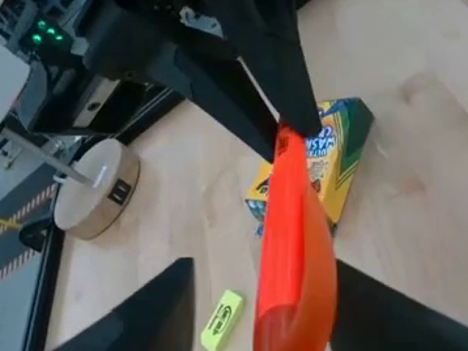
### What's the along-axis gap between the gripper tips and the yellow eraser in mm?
183

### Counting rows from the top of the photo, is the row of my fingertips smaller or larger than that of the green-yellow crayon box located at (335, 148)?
larger

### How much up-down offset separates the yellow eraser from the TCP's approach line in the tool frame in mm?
141 down

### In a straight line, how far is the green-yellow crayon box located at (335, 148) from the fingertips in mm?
226

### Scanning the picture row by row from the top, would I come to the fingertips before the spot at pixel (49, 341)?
yes

